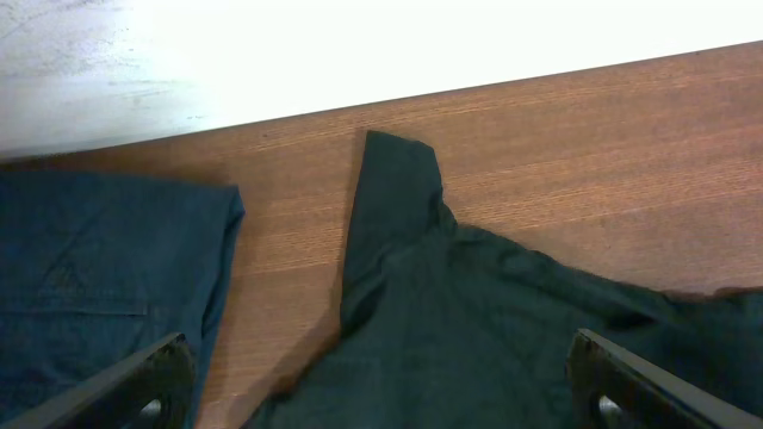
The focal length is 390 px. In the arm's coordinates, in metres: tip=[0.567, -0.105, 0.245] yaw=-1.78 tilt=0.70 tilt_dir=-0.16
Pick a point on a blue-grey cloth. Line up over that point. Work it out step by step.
Blue-grey cloth: pixel (117, 242)
Going straight down, the gripper lands at: (391, 322)
Error right in the picture ≈ -0.227 m
Error up in the picture ≈ 0.061 m
Picture right, in the arm's axes = (cos(yaw), sin(yaw)) = (cos(-1.78), sin(-1.78)) = (-0.208, -0.978)
Picture up, in the arm's axes = (-sin(yaw), cos(yaw)) = (0.978, -0.208)
Move = error right × picture right + error up × picture up = -0.227 × (-0.208, -0.978) + 0.061 × (0.978, -0.208) = (0.107, 0.209) m
Goal = tip + move = (0.567, -0.105) + (0.107, 0.209) = (0.674, 0.104) m
Length of the move = √(0.107² + 0.209²) = 0.235 m
Already lined up (within 0.02 m)? 0.235 ≥ 0.02, so no
